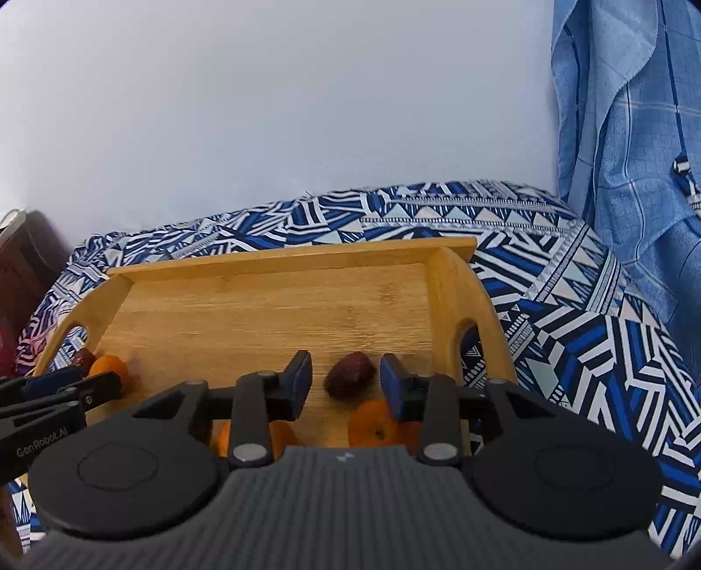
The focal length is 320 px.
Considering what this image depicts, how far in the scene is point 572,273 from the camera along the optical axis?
0.793 ft

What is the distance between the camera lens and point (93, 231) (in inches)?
18.79

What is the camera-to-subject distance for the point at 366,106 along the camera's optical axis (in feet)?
1.21

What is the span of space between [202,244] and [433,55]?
36.6 cm

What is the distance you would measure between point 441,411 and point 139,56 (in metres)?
0.50

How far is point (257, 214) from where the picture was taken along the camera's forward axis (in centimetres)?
41.1

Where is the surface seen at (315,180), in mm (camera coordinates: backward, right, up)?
(-435, -43, 136)

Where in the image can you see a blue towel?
(635, 153)

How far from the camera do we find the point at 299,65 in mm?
330

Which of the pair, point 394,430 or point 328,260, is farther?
point 328,260

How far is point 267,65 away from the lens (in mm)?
328

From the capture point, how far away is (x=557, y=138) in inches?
14.93

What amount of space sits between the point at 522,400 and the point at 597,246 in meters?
0.30

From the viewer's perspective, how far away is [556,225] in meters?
0.30

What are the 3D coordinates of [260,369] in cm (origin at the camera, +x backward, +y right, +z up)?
(-20.2, -5.6, -5.8)

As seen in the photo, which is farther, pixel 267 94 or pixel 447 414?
pixel 267 94

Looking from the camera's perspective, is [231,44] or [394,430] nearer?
[394,430]

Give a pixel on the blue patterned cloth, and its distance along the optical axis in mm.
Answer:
[547, 307], 217 mm

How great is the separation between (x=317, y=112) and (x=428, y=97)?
5.56 inches
